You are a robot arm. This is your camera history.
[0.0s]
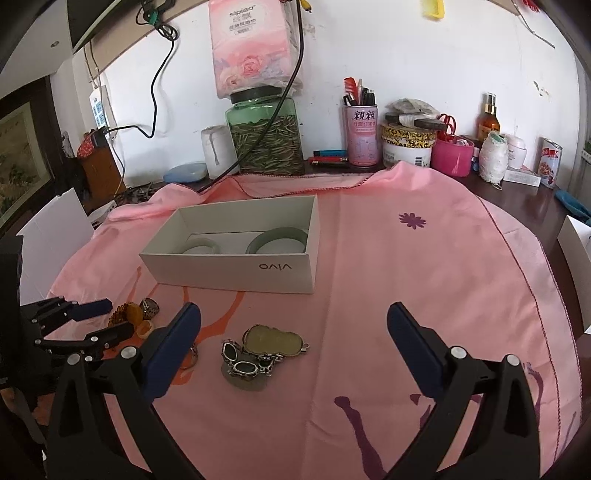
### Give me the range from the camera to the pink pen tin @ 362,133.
14.1 inches

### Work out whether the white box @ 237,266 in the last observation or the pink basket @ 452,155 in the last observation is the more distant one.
the pink basket

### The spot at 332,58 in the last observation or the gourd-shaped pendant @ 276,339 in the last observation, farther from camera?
the spot at 332,58 in the last observation

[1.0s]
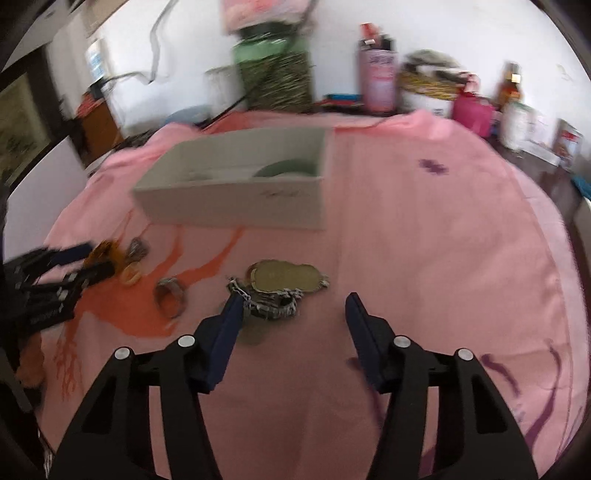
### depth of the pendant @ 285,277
5.6 inches

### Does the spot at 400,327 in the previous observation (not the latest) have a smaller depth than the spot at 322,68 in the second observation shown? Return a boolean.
true

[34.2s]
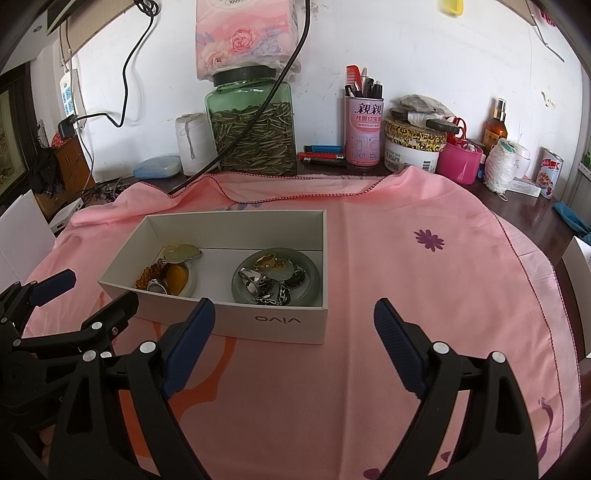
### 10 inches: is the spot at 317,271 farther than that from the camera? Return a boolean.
false

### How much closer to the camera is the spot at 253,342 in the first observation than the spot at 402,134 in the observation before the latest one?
4.1 inches

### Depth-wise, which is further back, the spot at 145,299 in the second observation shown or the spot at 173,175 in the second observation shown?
the spot at 173,175 in the second observation shown

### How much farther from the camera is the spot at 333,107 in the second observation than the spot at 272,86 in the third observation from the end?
3.0 inches

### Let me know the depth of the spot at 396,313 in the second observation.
4.7 inches

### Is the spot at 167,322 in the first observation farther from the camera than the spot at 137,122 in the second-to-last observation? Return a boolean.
false

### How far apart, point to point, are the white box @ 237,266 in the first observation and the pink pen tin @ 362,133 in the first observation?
12.7 inches

